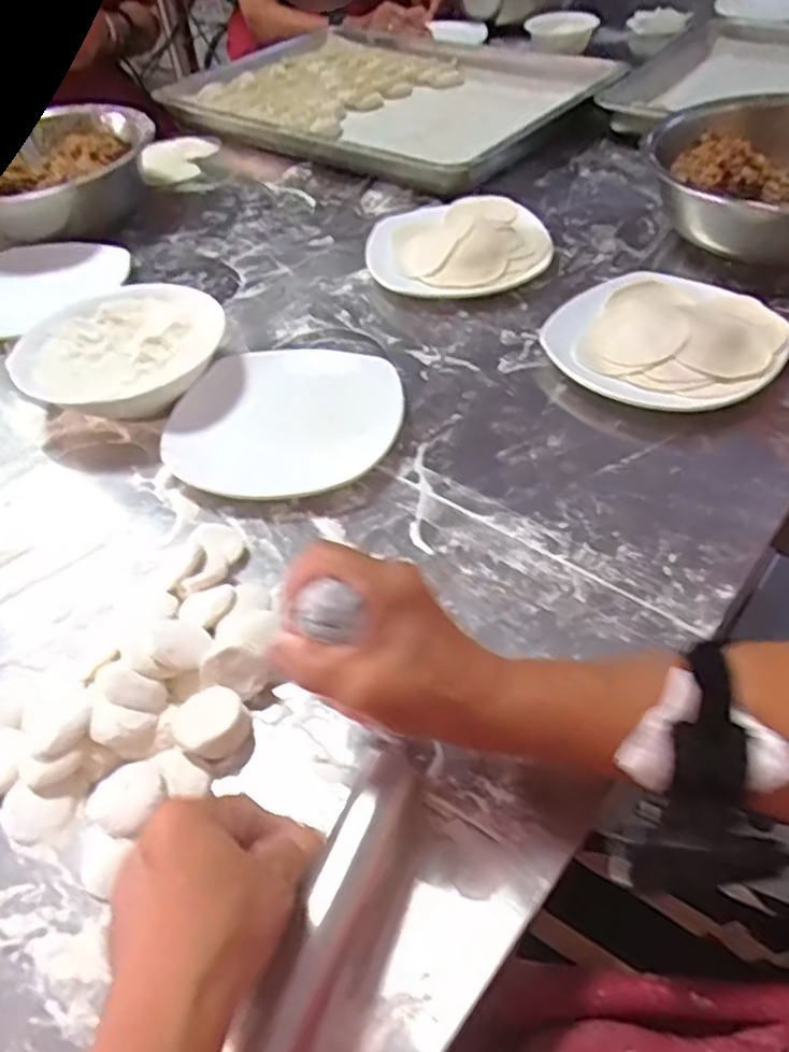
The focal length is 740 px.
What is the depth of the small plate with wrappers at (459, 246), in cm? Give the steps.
Edge pixels: (369, 273), (547, 229)
Actual size ≈ 18.6 cm
Apparent size = √((547 − 369)² + (273 − 229)²) = 183 px
Distance = focal length × actual size / apparent size = 740 × 18.6 / 183 = 75.2 cm
